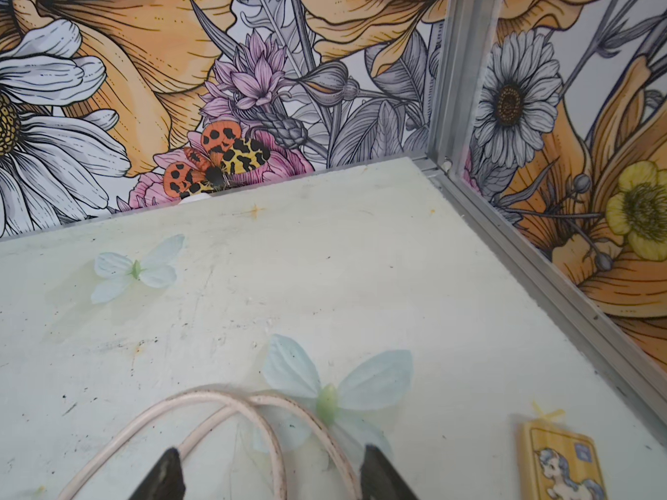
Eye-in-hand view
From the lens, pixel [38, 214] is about 41 cm away.
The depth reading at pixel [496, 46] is 41 cm.
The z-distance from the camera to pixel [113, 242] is 35 cm.
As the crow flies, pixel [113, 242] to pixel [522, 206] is 46 cm.
